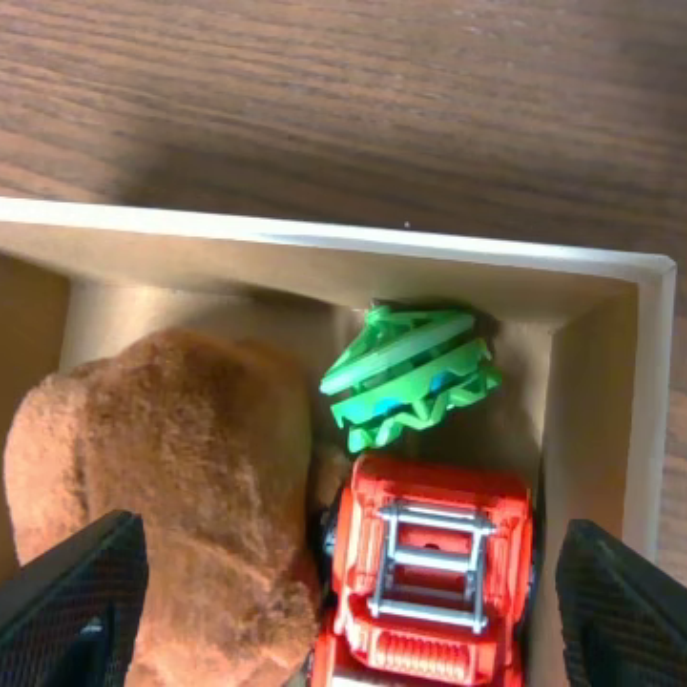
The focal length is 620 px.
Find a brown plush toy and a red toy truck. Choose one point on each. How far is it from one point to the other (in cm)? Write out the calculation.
Brown plush toy: at (165, 432), depth: about 14.4 cm
Red toy truck: at (432, 521), depth: about 15.4 cm
Gap in the image plane: about 6.8 cm
Depth gap = 15.4 - 14.4 = 1.0 cm
Straight-line distance = sqrt(gap in the image plane^2 + depth gap^2) = sqrt(6.8^2 + 1.0^2) = 6.9 cm
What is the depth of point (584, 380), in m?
0.160
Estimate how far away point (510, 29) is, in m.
0.226
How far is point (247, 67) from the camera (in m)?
0.238
